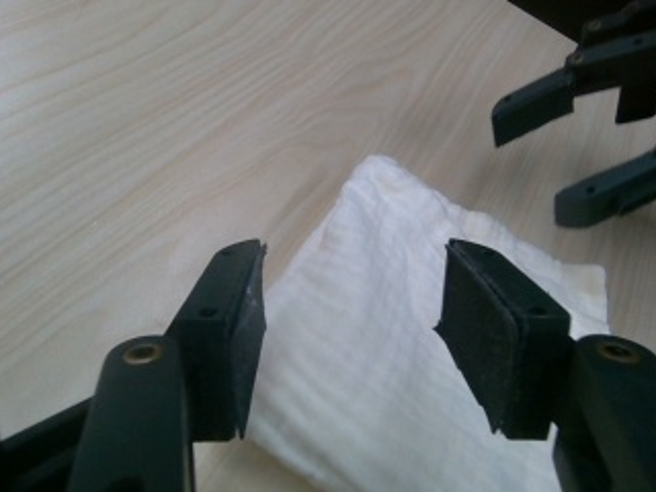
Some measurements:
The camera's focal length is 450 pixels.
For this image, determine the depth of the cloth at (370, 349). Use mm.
It's about 156 mm away.
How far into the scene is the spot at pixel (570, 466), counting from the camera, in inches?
The camera is 2.7 in from the spot at pixel (570, 466).
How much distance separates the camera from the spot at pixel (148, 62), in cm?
Looks like 23.8 cm.
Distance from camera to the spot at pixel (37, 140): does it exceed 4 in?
yes
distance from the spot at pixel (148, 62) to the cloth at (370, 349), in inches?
It comes to 7.6 in.
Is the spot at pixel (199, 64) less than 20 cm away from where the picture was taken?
no
